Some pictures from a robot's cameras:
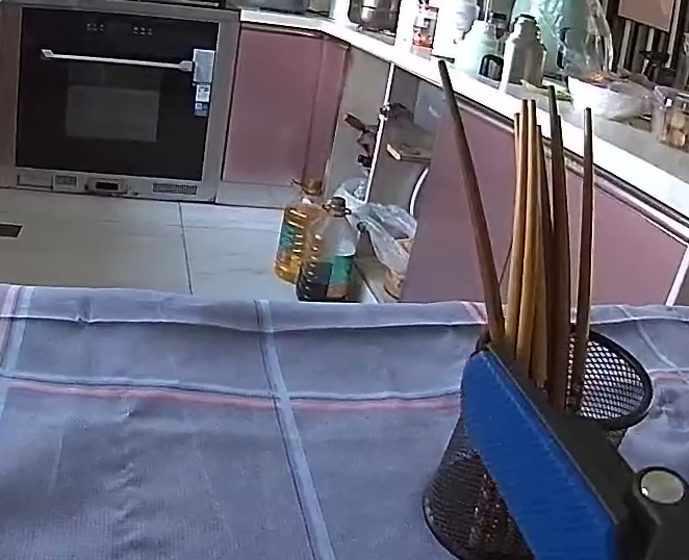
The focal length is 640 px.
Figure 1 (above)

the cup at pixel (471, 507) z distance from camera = 28.3 cm
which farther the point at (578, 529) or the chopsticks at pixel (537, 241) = the chopsticks at pixel (537, 241)
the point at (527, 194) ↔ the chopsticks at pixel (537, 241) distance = 2.4 cm
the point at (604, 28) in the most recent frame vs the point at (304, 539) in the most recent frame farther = the point at (604, 28) in the most recent frame
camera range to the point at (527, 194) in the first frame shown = 30.9 cm
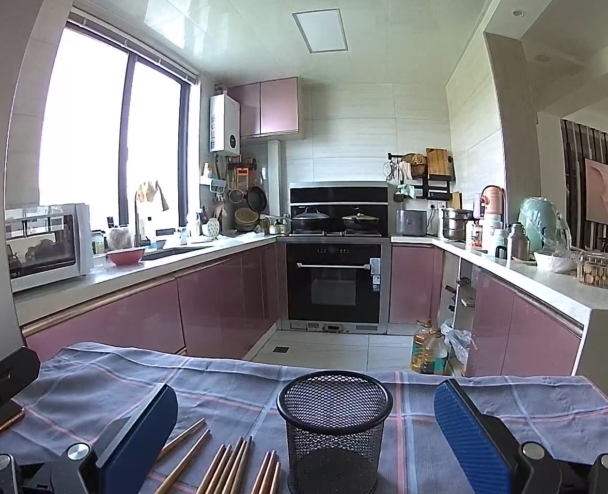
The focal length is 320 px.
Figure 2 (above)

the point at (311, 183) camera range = 288.6 cm
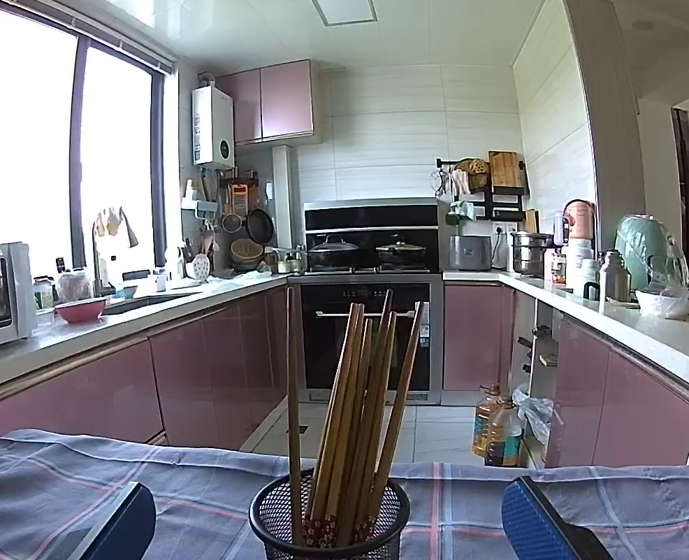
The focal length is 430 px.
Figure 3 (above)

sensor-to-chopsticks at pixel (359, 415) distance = 25.6 cm
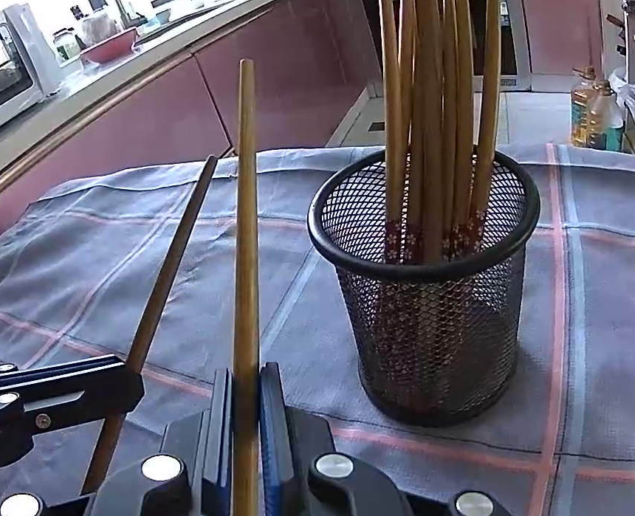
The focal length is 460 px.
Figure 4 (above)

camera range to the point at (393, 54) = 17.7 cm
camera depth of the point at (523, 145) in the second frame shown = 146.3 cm
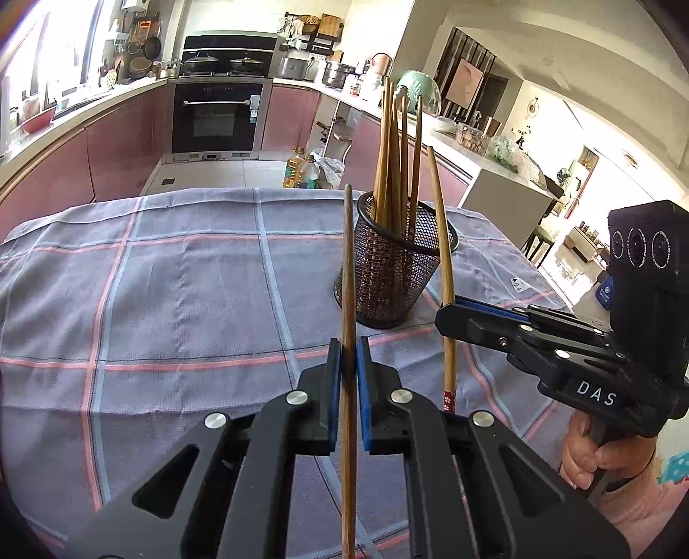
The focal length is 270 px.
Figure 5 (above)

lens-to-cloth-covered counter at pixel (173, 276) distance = 21.0 cm
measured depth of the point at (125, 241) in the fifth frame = 21.6 cm
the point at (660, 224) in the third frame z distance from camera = 130.2 cm
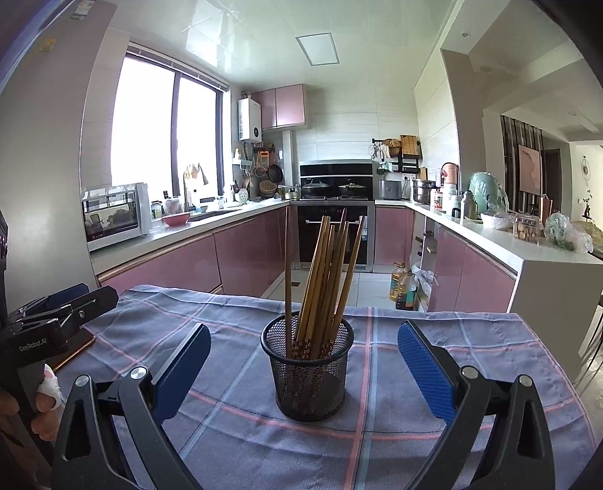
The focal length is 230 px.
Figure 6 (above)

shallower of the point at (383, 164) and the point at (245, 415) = the point at (245, 415)
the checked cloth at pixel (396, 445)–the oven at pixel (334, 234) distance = 24.2 cm
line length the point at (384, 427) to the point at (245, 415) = 15.0 cm
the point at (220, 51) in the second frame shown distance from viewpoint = 204.8 cm
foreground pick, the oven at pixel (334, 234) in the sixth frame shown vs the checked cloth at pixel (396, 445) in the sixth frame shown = the checked cloth
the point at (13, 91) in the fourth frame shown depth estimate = 76.8 cm
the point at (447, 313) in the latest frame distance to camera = 35.4 cm
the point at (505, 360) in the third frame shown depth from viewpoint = 225.3 cm
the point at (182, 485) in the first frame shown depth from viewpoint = 29.1 cm
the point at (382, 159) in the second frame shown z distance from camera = 282.3 cm
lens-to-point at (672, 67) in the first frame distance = 339.8 cm
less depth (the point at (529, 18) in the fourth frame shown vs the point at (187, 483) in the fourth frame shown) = the point at (187, 483) in the fourth frame shown
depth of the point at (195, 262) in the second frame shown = 134.9 cm
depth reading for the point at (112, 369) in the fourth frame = 13.8 cm
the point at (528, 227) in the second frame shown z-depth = 132.9 cm
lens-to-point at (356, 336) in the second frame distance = 241.4 cm
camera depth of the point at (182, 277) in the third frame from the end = 32.4 cm
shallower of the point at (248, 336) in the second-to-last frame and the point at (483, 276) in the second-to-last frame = the point at (248, 336) in the second-to-last frame
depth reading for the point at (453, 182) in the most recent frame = 137.8 cm
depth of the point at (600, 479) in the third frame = 33.6 cm
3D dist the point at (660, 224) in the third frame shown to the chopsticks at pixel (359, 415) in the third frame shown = 161.4 cm
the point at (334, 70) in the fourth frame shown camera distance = 202.4 cm
